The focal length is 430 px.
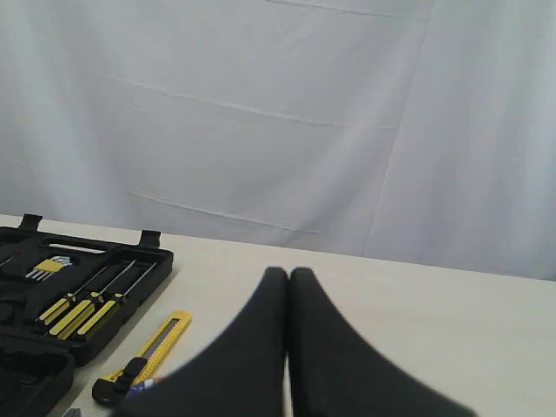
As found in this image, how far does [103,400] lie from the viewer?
38.0 centimetres

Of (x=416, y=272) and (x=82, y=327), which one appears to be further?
(x=416, y=272)

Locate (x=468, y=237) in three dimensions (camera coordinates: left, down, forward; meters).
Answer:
(-0.452, 0.068, 1.037)

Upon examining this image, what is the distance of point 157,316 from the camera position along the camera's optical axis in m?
0.511

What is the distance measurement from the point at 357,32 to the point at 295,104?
204 mm

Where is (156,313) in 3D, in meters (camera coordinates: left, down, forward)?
(0.145, 0.124, 0.518)

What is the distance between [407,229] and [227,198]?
0.463 metres

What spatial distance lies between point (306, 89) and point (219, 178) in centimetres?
30.9

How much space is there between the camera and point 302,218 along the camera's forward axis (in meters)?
1.116

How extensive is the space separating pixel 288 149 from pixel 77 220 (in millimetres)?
566

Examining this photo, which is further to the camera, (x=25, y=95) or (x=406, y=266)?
(x=25, y=95)

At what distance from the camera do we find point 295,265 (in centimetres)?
66.1

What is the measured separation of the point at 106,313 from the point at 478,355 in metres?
0.412

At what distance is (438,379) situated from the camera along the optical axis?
1.475 feet

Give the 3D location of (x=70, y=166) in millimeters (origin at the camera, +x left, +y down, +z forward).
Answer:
(508, -103, 1056)

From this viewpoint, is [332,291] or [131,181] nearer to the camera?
[332,291]

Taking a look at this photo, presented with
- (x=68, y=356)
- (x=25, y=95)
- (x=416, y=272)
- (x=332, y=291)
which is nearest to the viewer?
(x=68, y=356)

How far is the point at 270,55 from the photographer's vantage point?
0.946 m

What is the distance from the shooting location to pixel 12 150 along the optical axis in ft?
3.394

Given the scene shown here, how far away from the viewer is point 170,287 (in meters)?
0.575

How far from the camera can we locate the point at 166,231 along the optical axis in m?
1.136

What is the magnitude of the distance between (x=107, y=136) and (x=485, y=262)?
956 millimetres

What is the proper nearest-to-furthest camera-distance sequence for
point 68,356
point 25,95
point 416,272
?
point 68,356, point 416,272, point 25,95
